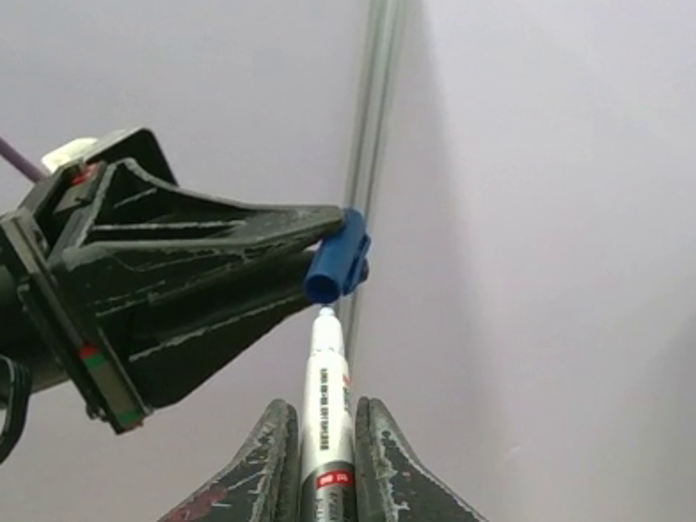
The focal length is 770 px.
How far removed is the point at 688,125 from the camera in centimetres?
76.7

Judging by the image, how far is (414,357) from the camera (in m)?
0.952

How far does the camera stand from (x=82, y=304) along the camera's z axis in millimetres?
231

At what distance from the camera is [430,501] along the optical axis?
0.304 feet

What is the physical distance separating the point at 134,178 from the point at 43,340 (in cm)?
7.0

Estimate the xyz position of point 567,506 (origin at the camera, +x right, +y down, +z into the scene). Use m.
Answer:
(0.236, 0.265, 0.809)

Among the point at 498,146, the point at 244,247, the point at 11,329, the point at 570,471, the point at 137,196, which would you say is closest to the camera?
the point at 244,247

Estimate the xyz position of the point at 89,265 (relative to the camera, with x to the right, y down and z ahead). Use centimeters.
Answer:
(-7.6, 0.2, 22.7)

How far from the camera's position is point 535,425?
0.843 meters

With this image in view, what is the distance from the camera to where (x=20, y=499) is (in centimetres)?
70.6

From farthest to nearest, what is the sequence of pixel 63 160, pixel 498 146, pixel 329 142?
pixel 329 142 > pixel 498 146 > pixel 63 160

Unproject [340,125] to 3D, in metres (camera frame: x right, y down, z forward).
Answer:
(-0.010, -0.171, 0.989)

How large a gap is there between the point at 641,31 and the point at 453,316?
0.372 m

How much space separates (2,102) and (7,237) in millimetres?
507

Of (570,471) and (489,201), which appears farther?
(489,201)

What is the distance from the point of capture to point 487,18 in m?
0.927

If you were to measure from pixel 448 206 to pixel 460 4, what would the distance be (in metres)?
0.247

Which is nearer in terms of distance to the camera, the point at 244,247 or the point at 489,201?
the point at 244,247

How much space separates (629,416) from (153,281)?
665 millimetres

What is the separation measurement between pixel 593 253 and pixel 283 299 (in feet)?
2.108

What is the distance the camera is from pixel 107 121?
2.447ft

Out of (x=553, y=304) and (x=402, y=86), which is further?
(x=402, y=86)

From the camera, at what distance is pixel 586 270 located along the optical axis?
2.701 feet
